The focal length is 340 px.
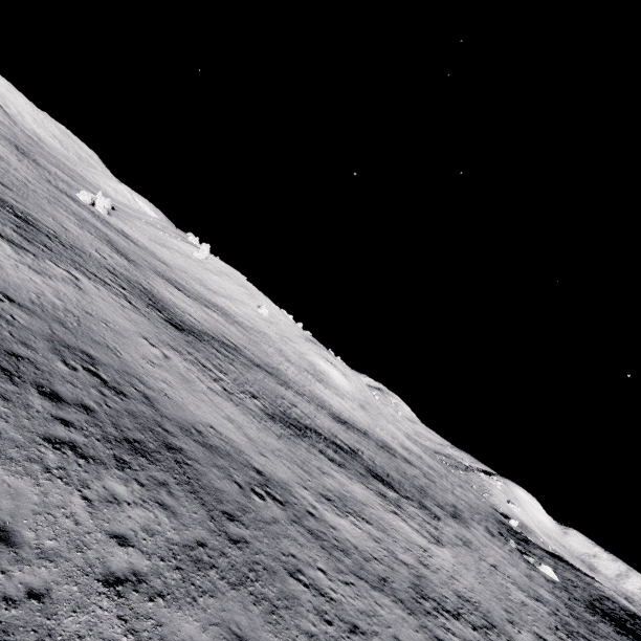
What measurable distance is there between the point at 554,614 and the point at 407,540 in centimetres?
2464

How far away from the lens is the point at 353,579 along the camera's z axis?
12954mm

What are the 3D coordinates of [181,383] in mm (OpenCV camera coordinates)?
(-7819, 3594, 18794)

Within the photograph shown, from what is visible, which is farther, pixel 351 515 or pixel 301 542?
pixel 351 515

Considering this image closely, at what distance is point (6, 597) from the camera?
531cm

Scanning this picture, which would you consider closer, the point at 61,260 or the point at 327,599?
the point at 327,599

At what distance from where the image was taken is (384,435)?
74.8m

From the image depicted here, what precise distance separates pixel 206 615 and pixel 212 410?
1167cm

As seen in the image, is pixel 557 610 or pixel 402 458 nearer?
pixel 557 610

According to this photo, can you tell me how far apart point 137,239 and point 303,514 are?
72.6 metres

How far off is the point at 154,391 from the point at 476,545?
38415 mm

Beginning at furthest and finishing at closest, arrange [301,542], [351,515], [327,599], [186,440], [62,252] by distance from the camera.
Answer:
[62,252] > [351,515] > [186,440] > [301,542] > [327,599]

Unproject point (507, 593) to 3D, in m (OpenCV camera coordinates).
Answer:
(15.13, 22.16, 27.31)

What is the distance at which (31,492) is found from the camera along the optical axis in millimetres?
7133

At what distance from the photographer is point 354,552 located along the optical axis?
15058 mm

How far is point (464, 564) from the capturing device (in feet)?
86.0

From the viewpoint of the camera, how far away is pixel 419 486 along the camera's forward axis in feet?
151

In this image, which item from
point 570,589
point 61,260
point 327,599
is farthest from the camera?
point 570,589

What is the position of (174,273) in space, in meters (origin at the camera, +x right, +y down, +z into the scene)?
(-28.25, -8.89, 64.48)

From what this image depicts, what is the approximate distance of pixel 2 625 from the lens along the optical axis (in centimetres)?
499

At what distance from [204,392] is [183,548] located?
12.2m

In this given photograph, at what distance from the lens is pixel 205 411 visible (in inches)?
697

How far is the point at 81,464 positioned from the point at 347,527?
1305 cm
